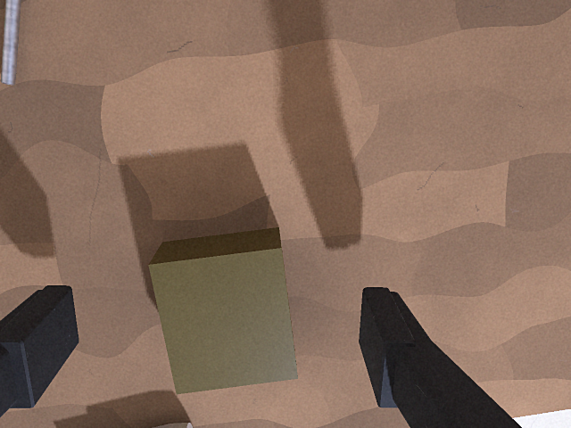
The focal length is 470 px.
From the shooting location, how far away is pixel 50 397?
151 millimetres

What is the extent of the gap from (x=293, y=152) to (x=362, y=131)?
0.020m

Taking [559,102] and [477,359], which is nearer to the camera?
[559,102]

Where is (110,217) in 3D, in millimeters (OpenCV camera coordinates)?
(-51, 1, 135)

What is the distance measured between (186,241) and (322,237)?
40 mm

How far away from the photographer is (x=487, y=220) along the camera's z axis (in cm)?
14.1

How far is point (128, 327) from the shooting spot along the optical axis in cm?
14.5

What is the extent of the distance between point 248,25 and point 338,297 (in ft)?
0.272

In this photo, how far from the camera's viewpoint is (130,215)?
13.5 centimetres

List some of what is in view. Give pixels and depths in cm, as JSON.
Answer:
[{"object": "block", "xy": [225, 310], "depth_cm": 12.5}]

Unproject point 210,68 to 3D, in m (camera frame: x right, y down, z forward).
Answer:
(-0.020, -0.039, 0.125)

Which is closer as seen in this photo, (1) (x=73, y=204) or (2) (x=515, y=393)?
(1) (x=73, y=204)

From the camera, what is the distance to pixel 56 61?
12.3 centimetres

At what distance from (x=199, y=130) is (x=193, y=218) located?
26mm

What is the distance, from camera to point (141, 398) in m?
0.152

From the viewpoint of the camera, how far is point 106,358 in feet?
0.484

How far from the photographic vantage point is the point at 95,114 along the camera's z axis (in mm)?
127
